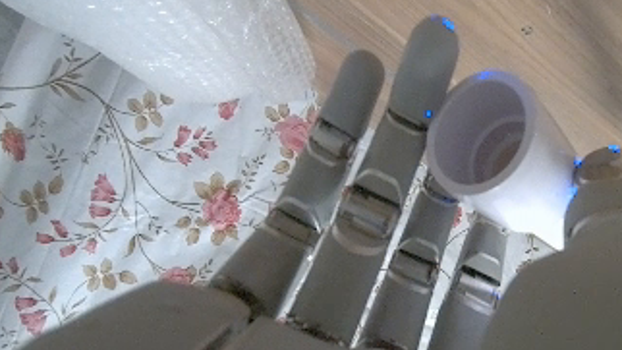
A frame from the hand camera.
Does the gap between the lens and the surface at (466, 53) exceed 7 inches? Return a boolean.
true
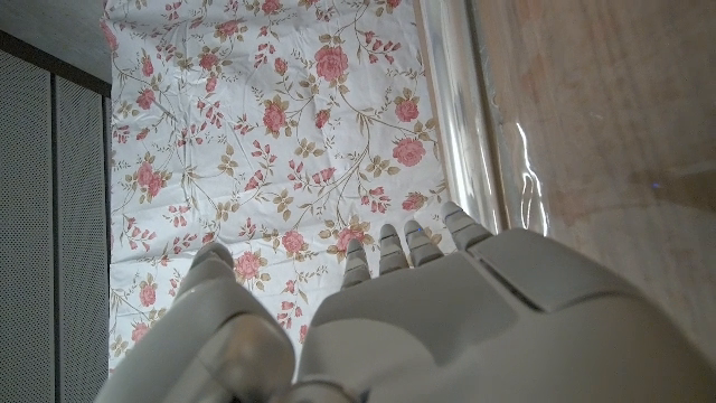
Does the gap between the lens and the surface at (375, 175) exceed 30 inches? Return a boolean.
false
